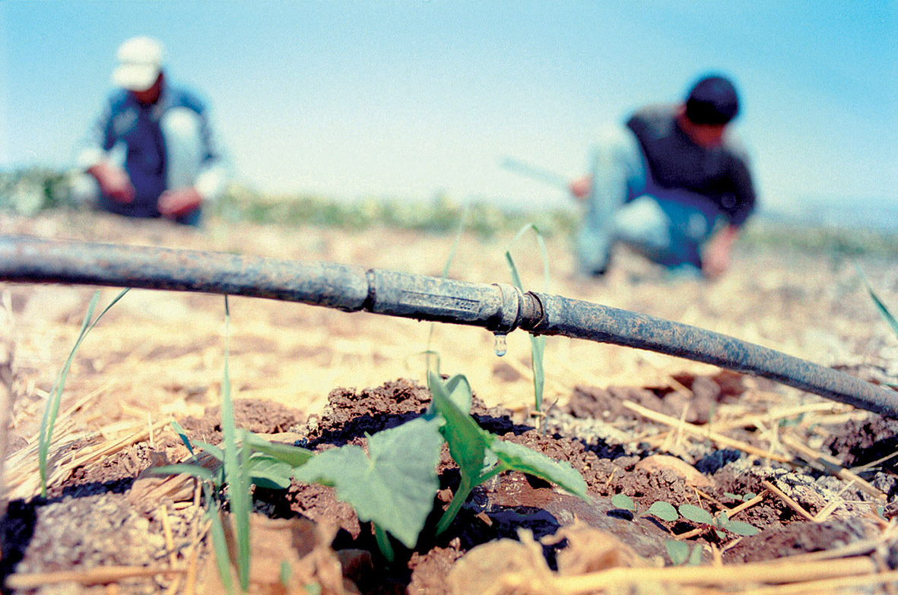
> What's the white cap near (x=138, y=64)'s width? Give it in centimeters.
20.7 centimeters
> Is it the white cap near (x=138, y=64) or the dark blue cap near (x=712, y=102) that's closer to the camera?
the dark blue cap
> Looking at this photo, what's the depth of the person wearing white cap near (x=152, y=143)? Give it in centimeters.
309.2 centimeters
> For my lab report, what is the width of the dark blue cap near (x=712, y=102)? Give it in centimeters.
18.7 centimeters
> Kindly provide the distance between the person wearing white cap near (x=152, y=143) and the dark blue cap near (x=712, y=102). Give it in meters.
2.559 meters
